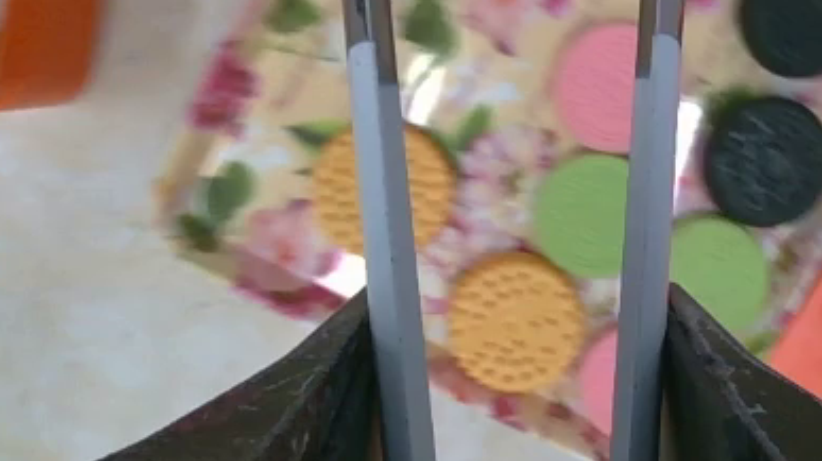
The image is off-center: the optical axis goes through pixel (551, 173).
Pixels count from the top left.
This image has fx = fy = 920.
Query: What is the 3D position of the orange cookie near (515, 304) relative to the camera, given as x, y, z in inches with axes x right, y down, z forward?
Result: [-0.5, 1.8, 12.5]
